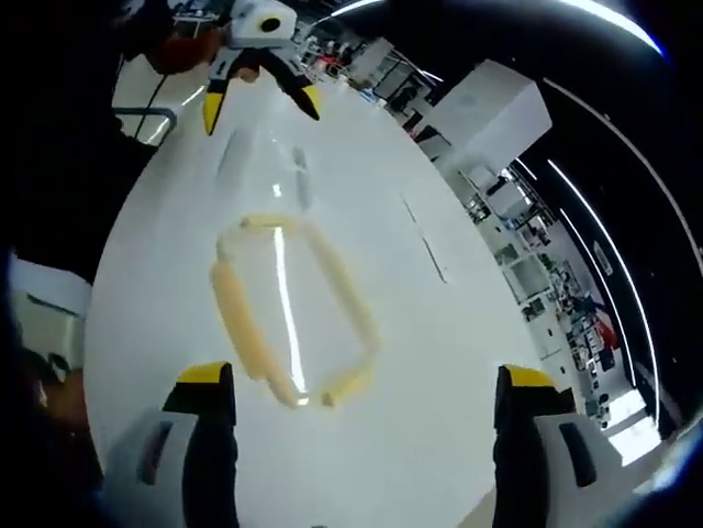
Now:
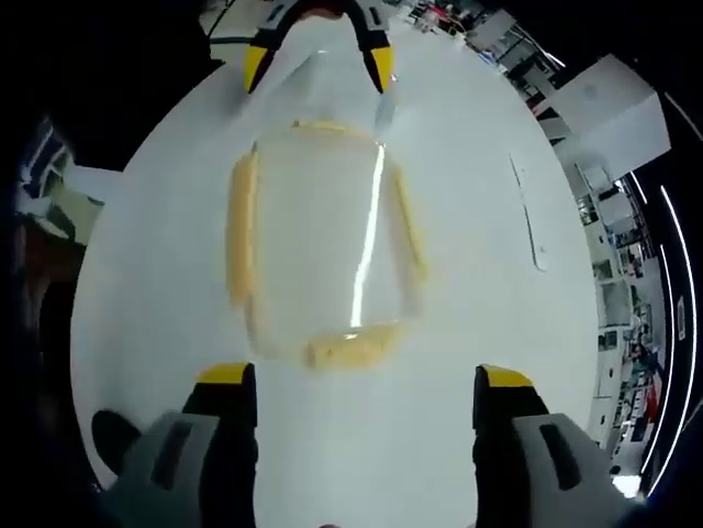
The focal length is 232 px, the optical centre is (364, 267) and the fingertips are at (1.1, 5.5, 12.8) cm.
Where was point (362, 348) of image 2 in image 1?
[351, 387]
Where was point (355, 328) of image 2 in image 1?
[342, 374]
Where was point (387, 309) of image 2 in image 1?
[356, 356]
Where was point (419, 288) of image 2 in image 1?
[372, 333]
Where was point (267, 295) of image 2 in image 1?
[285, 368]
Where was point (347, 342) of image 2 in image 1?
[341, 386]
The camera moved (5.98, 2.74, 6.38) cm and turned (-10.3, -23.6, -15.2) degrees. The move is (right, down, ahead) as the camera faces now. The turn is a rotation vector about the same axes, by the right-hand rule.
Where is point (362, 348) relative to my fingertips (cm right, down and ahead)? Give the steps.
Match in image 1: (351, 387)
Lens distortion: too large to triangulate
Depth by eye ≈ 17.1 cm
Right of the camera ≈ -0.1 cm
Down from the camera ≈ 6.2 cm
Offset = (right, down, depth) - fingertips = (-0.1, 6.2, 17.1) - (1.1, 5.5, 12.8) = (-1.2, 0.7, 4.3) cm
Would closing now pinch that exact spot? no
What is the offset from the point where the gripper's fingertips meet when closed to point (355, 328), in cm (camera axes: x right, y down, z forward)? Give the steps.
Match in image 1: (342, 374)
Lens distortion: small
Without the rotation = (342, 374) rotated by (10.3, 23.6, 15.2) degrees = (416, 332)
Parallax in x = 416 - 355 = 61 px
Pixels from centre = 416 - 364 = 52 px
Depth = (focal length × move right - pixels from centre × move ahead) / parallax = (232 × 5.98 - 52 × 6.38) / 61 = (1387.36 - 331.76) / 61 = 1055.6 / 61 = 17.3 cm
Right of the camera = (x - centre x) × depth / focal length = (355 - 364) × 17.3 / 232 = -0.7 cm
Down from the camera = (y - centre y) × depth / focal length = (328 - 267) × 17.3 / 232 = 4.5 cm
Offset = (right, down, depth) - fingertips = (-0.7, 4.5, 17.3) - (1.1, 5.5, 12.8) = (-1.8, -1.0, 4.5) cm
Would closing now pinch that exact spot? no
